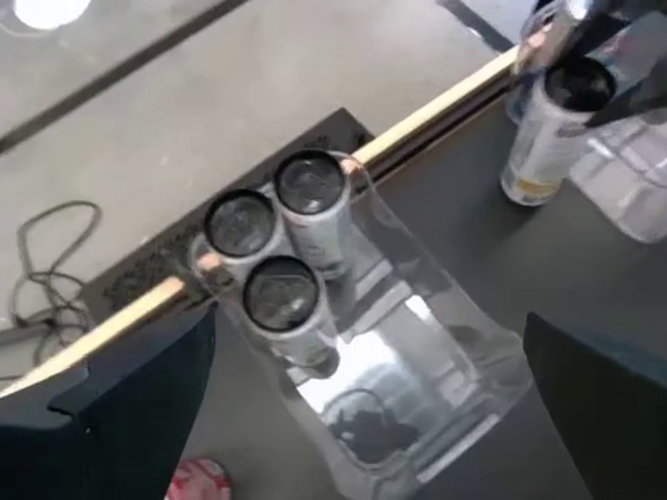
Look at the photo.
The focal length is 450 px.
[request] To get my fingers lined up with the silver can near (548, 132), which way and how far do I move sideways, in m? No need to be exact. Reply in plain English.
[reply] Compared with the fingertips, the silver can near (548, 132) sits off to the side by 0.16 meters right.
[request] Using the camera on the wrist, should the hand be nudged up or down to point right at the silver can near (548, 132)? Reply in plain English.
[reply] In the camera picture, the jaws need to travel toward the silver can near (548, 132) by going up.
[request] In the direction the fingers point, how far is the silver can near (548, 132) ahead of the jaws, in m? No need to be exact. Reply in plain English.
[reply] In the pointing direction, the distance still to close between the jaws and the silver can near (548, 132) is 0.27 meters.
